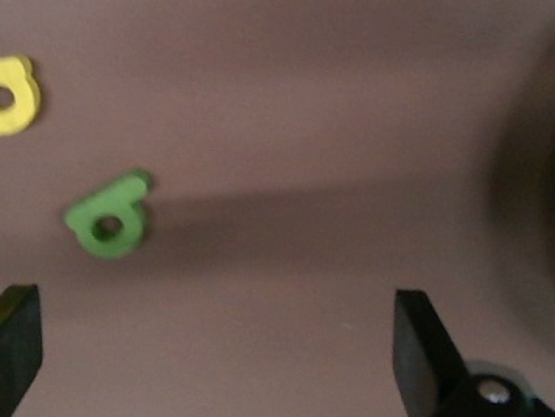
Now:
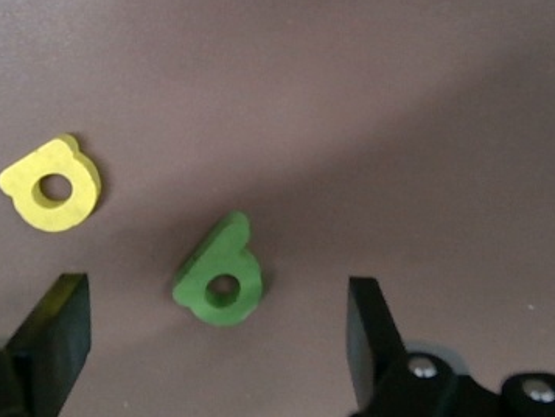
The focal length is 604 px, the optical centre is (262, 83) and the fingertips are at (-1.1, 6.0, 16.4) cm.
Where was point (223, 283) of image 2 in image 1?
[109, 223]
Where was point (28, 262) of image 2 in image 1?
out of view
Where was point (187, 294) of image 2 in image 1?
[76, 221]
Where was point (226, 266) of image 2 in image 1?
[116, 210]
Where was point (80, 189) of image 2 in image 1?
[20, 106]
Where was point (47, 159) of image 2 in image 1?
[2, 72]
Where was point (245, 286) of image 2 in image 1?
[127, 231]
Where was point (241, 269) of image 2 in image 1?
[128, 217]
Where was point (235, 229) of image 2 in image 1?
[135, 183]
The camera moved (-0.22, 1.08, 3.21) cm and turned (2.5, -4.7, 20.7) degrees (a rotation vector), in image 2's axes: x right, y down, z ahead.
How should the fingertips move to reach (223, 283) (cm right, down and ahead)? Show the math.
In image 1: (109, 223)
Lens distortion: small
Corrected for the turn = (109, 223) rotated by (-2.5, 4.7, -20.7) degrees = (222, 285)
Disparity in y = 285 − 283 = 2 px, too small to triangulate
Estimated depth ≈ 19.0 cm
Right of the camera = (x − centre x) × depth / focal length = (223 − 262) × 19.0 / 604 = -1.2 cm
Down from the camera = (y − centre y) × depth / focal length = (283 − 83) × 19.0 / 604 = 6.3 cm
Offset = (right, down, depth) − fingertips = (-1.2, 6.3, 19.0) − (-1.1, 6.0, 16.4) = (-0.1, 0.3, 2.6) cm
Is that point where the fingertips would close? no
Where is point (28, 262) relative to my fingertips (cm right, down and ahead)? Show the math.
In image 1: out of view, so can't triangulate
Estimated depth ≈ 18.6 cm
Right of the camera = (x − centre x) × depth / focal length = (28 − 262) × 18.6 / 604 = -7.2 cm
Down from the camera = (y − centre y) × depth / focal length = (262 − 83) × 18.6 / 604 = 5.5 cm
Offset = (right, down, depth) − fingertips = (-7.2, 5.5, 18.6) − (-1.1, 6.0, 16.4) = (-6.1, -0.5, 2.2) cm
Is that point where the fingertips would close? no
